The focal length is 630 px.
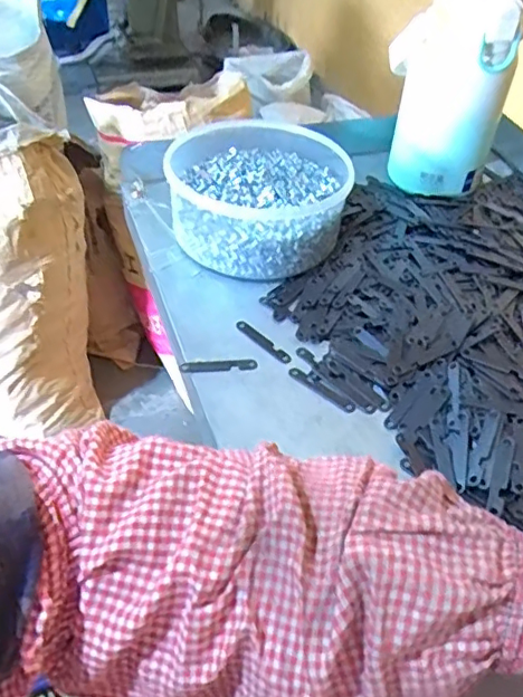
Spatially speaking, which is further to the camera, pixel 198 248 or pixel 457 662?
pixel 198 248

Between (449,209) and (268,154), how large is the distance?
0.17m

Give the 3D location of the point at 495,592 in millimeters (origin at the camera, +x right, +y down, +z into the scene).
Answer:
(90, 94, 243)

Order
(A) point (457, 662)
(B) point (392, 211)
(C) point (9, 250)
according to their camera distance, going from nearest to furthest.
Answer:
(A) point (457, 662), (B) point (392, 211), (C) point (9, 250)

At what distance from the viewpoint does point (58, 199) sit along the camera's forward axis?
3.803 ft

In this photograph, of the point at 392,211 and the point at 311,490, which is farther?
the point at 392,211

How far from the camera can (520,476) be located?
360mm

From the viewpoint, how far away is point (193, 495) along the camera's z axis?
0.28 metres

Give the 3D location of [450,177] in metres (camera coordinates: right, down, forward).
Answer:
(0.177, -0.161, 0.584)

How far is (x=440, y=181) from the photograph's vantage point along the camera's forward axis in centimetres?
58.6

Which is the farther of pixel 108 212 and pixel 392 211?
pixel 108 212

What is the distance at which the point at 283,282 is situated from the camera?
50.6cm

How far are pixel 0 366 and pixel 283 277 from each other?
0.92 metres

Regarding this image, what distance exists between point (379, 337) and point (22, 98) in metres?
1.26

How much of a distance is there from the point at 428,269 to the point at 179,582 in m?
0.34

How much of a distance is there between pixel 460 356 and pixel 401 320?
0.172 ft

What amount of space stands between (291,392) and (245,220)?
0.15m

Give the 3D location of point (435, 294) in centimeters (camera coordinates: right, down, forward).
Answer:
(13.3, -4.2, 48.0)

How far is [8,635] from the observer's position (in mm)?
253

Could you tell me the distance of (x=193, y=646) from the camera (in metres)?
0.26

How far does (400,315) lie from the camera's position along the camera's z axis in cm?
45.9

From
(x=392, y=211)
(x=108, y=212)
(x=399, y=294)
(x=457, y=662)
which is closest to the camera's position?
(x=457, y=662)

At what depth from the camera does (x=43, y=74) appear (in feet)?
4.53
